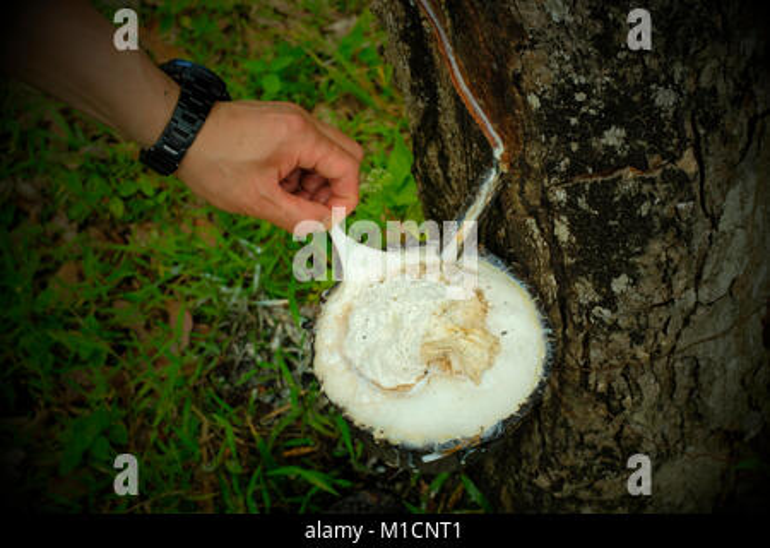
The z-distance from the camera to the coagulated latex lump is 316 mm.
The real-world distance between the coagulated latex lump at (x=418, y=334) and the wristwatch at (x=183, y=113) is approximately 183 mm.
The distance from the point at (x=505, y=283) to the point at (x=505, y=418) is 71 mm.
The wristwatch appears at a camera distance of 358 mm.
